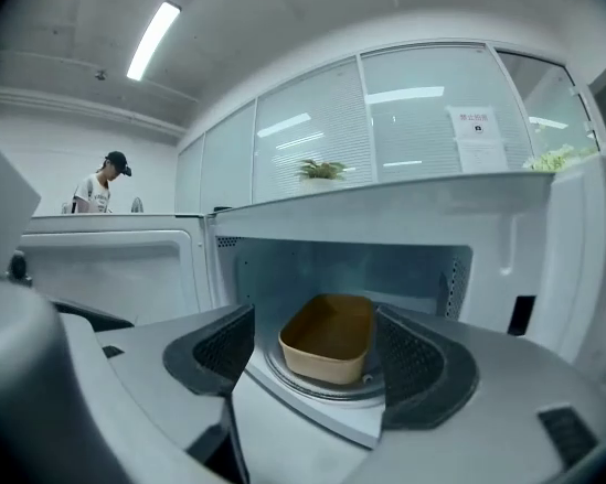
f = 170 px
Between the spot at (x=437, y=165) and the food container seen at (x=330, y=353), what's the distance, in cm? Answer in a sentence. Measured point to point, the spot at (x=437, y=165) and the food container seen at (x=330, y=353) are 109.2 cm apart.
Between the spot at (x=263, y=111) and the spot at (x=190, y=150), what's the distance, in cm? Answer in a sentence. Measured point to point, the spot at (x=263, y=111) and the spot at (x=190, y=150) are 169.5 cm apart.
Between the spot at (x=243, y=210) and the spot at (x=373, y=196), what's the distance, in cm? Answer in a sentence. Measured point to point, the spot at (x=243, y=210) and the spot at (x=373, y=196) are 13.9 cm apart.
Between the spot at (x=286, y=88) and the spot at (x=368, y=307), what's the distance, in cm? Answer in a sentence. Measured point to point, the spot at (x=286, y=88) and the spot at (x=368, y=307) are 186.6 cm apart.
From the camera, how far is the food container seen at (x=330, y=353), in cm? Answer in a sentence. The distance between the lens and the food container seen at (x=330, y=353) is 22.3 cm.
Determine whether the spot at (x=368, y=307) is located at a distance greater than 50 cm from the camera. No.
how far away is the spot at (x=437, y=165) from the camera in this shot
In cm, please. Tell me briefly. The depth of the spot at (x=437, y=165) is 74.3 cm.
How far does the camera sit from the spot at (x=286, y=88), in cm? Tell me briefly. The scene depth at the spot at (x=286, y=88) is 122.3 cm.
